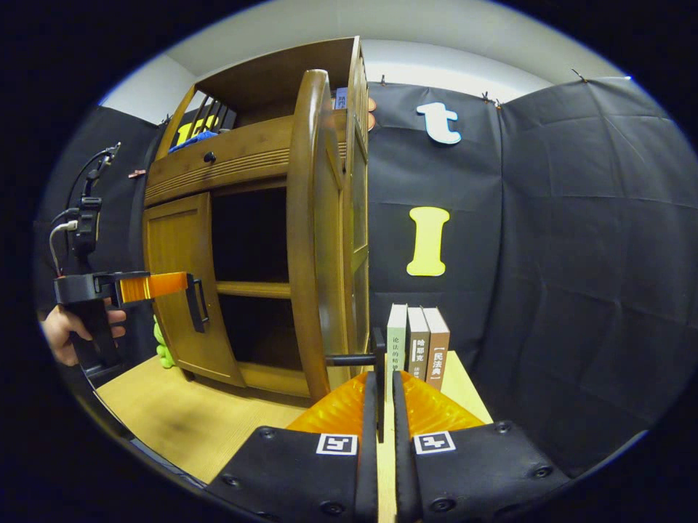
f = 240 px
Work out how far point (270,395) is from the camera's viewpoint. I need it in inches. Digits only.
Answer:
21.9
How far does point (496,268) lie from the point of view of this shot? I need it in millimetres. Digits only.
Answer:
913
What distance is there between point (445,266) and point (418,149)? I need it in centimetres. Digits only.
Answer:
58.9
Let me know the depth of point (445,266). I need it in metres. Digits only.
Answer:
0.925
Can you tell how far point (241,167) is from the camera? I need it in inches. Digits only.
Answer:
15.0
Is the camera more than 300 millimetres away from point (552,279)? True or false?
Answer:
True
